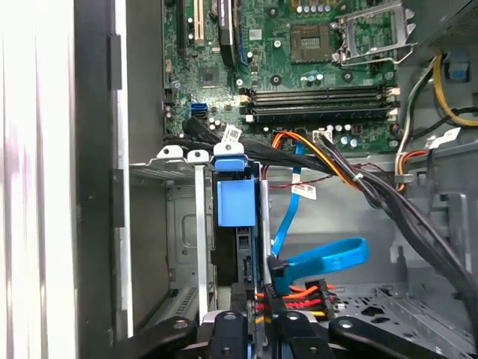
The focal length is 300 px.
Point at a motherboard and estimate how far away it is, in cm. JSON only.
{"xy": [258, 66], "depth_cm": 31.5}
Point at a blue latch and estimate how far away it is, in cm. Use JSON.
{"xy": [342, 254], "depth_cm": 18.1}
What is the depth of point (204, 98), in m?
0.315
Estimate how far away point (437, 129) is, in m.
0.311
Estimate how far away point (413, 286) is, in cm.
29.6
